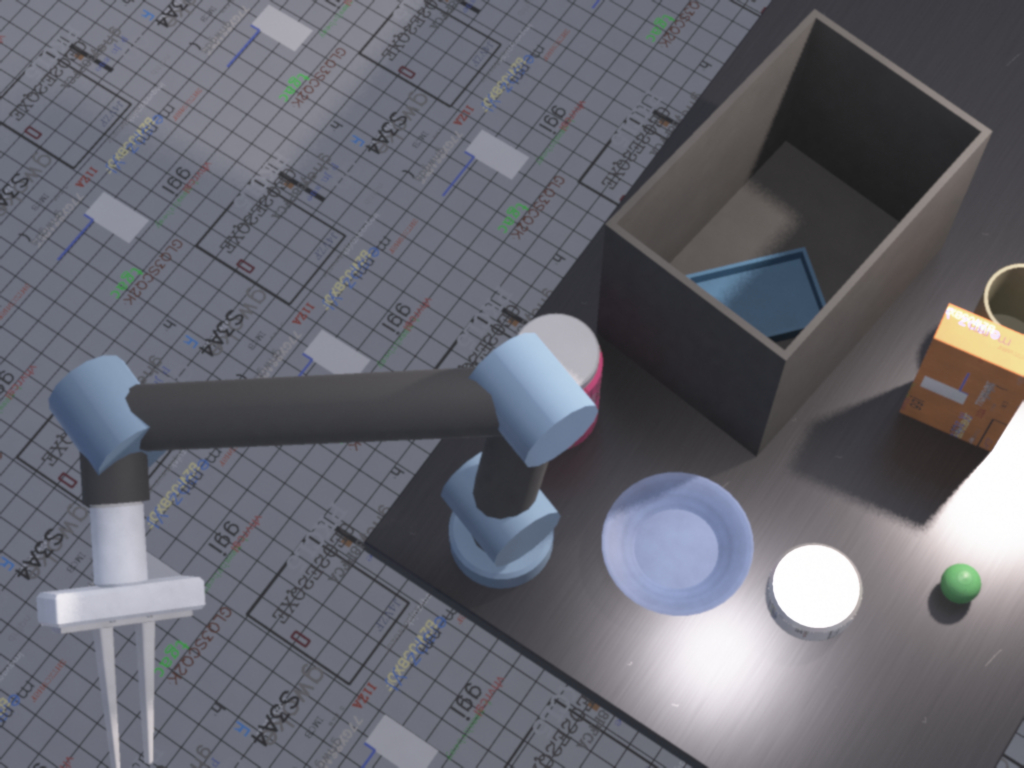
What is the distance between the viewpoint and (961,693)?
170.8cm

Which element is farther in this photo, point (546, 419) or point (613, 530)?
point (613, 530)

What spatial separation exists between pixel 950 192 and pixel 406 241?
110.9 cm

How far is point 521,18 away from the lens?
9.314 feet

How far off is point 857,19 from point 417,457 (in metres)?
0.882

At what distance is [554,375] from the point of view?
1.493 meters

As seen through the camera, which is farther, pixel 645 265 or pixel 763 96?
pixel 763 96

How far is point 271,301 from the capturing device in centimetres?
264.8

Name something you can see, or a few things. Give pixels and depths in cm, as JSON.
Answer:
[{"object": "plate", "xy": [677, 544], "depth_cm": 176.2}, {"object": "ball", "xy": [960, 583], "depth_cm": 171.3}]

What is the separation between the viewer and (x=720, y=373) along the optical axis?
1717mm

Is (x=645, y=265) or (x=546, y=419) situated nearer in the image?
(x=546, y=419)

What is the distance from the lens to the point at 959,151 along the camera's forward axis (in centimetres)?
173.8

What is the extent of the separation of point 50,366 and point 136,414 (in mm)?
1101

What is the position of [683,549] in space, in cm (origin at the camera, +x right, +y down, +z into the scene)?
(16.0, 15.4, 176.0)

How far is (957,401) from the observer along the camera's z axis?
1.747m

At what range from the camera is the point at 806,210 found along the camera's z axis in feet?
6.257

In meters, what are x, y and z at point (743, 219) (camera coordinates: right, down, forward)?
(0.233, -0.166, 1.903)

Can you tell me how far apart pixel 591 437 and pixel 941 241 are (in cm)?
40.0
